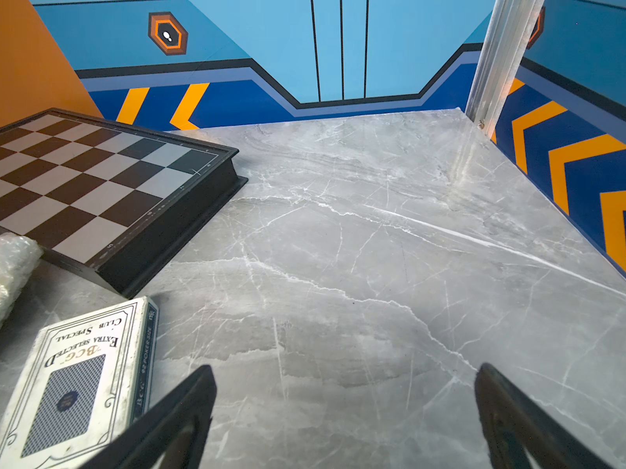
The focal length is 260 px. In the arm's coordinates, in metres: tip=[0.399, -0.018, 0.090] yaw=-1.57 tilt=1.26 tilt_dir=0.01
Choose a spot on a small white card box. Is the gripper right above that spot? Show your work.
Small white card box: pixel (74, 381)
Spot straight below the gripper: (350, 429)
Offset right in the picture ≈ -0.165 m
Offset up in the picture ≈ 0.018 m
Picture right, in the arm's axes = (cos(yaw), sin(yaw)) = (cos(-1.57), sin(-1.57)) = (0.001, -1.000)
Picture up, in the arm's axes = (-sin(yaw), cos(yaw)) = (1.000, 0.001)
Move = offset right × picture right + offset up × picture up = -0.165 × (0.001, -1.000) + 0.018 × (1.000, 0.001) = (0.018, 0.165) m
Target = tip + move = (0.399, -0.018) + (0.018, 0.165) = (0.417, 0.147) m
Distance to move = √(0.018² + 0.165²) = 0.166 m
Lined up (within 0.02 m)? 0.166 ≥ 0.02, so no
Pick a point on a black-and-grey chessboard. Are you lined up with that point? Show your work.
Black-and-grey chessboard: pixel (79, 183)
Spot straight below the gripper: (350, 429)
Offset right in the picture ≈ -0.258 m
Offset up in the picture ≈ 0.173 m
Picture right, in the arm's axes = (cos(yaw), sin(yaw)) = (cos(-1.57), sin(-1.57)) = (0.001, -1.000)
Picture up, in the arm's axes = (-sin(yaw), cos(yaw)) = (1.000, 0.001)
Move = offset right × picture right + offset up × picture up = -0.258 × (0.001, -1.000) + 0.173 × (1.000, 0.001) = (0.173, 0.258) m
Target = tip + move = (0.399, -0.018) + (0.173, 0.258) = (0.572, 0.240) m
Distance to move = √(0.173² + 0.258²) = 0.311 m
Lined up (within 0.02 m)? 0.311 ≥ 0.02, so no
